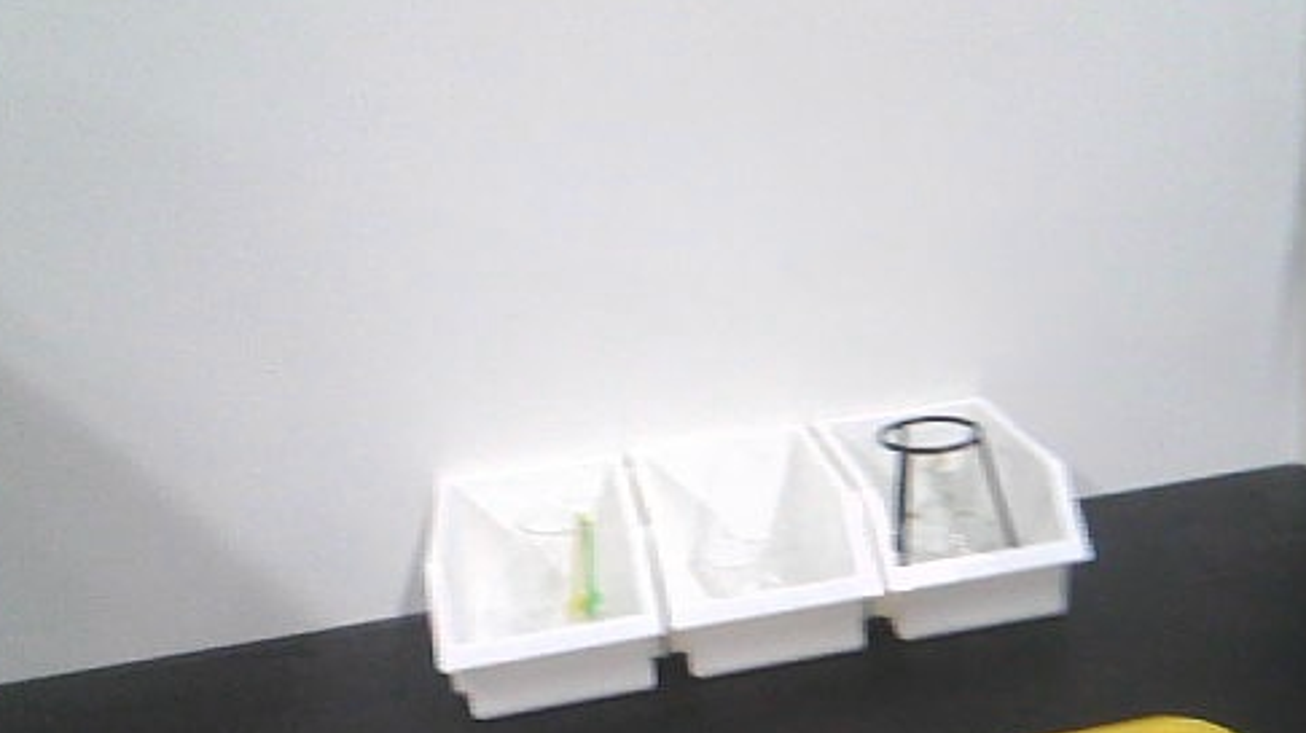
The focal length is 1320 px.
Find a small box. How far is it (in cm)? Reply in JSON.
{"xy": [541, 602], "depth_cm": 104.8}
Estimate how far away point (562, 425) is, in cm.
107.0
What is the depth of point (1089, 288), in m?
1.13
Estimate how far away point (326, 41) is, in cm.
93.3
